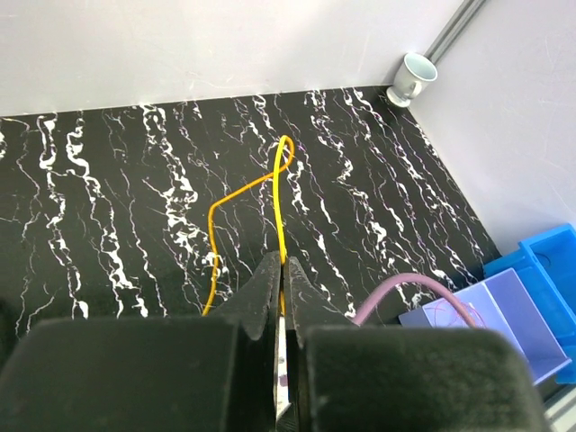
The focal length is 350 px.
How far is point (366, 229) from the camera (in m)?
0.656
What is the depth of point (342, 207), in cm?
66.1
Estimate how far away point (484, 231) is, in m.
0.746
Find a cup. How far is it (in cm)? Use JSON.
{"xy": [417, 72], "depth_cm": 80.7}
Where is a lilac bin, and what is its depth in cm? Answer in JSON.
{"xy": [500, 306], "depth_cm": 65.4}
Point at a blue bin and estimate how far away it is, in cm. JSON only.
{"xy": [553, 261], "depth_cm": 69.3}
